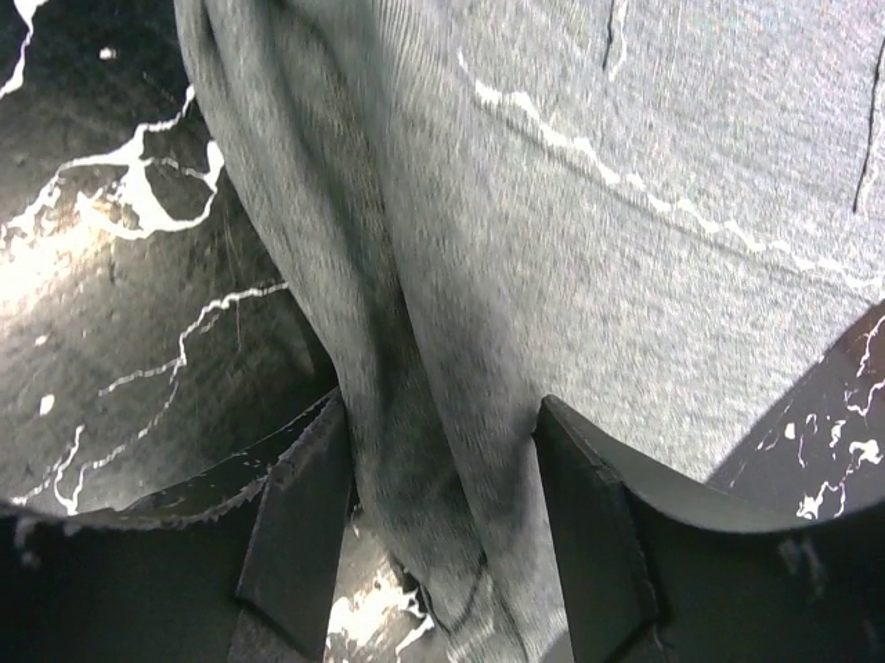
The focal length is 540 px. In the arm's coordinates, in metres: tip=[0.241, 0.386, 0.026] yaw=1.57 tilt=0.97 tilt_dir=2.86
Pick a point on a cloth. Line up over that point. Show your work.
Cloth: pixel (591, 203)
Where the gripper would land: (441, 407)
Offset right in the picture ≈ 0.049 m
Offset up in the picture ≈ 0.061 m
Picture right, in the arm's axes = (cos(yaw), sin(yaw)) = (cos(1.57), sin(1.57)) = (0.001, 1.000)
Picture up, in the arm's axes = (-sin(yaw), cos(yaw)) = (-1.000, 0.001)
Move = offset right * picture right + offset up * picture up = 0.049 * (0.001, 1.000) + 0.061 * (-1.000, 0.001) = (-0.061, 0.049) m
New position = tip + move = (0.241, 0.386) + (-0.061, 0.049) = (0.180, 0.435) m
Distance to move = sqrt((-0.061)^2 + 0.049^2) = 0.078 m
Lined up before moving (within 0.02 m)? 0.078 >= 0.02, so no
